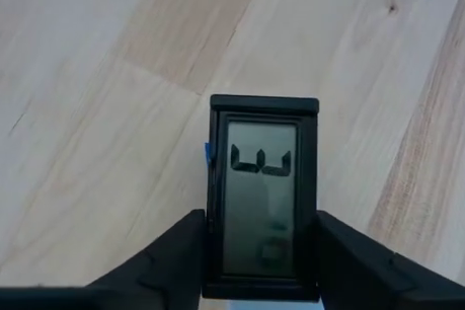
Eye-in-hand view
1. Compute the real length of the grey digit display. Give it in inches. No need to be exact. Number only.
2
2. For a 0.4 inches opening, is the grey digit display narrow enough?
no
